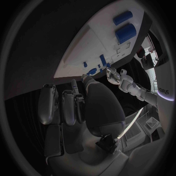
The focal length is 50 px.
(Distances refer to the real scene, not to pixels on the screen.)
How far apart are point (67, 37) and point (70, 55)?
0.037m

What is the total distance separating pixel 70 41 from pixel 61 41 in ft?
0.079

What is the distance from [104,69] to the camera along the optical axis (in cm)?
45.4

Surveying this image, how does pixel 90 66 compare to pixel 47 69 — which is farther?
pixel 90 66

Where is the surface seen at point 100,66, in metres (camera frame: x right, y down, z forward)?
(0.103, -0.124, 0.336)

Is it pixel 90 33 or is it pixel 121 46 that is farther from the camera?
pixel 121 46

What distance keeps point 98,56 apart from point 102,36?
0.071 meters

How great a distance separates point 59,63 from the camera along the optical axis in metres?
0.147

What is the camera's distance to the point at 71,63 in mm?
150

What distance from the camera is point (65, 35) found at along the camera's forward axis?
7.9cm

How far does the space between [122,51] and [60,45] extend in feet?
0.971

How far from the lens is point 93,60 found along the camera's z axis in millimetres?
190

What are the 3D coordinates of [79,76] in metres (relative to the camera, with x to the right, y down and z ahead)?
(-0.054, -0.068, 0.349)

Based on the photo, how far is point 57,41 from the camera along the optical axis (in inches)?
3.24

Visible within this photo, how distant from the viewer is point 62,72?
19.9 centimetres

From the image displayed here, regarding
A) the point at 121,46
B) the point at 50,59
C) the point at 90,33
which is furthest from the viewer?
the point at 121,46

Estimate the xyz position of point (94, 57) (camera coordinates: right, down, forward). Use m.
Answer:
(0.027, -0.092, 0.170)

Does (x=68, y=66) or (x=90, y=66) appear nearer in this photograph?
(x=68, y=66)

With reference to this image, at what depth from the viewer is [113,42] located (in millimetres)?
136

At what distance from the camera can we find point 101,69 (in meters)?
0.386

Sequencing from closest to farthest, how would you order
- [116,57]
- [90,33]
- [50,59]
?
[90,33], [50,59], [116,57]

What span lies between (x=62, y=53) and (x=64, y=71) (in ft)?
0.306

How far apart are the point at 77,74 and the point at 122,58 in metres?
0.388
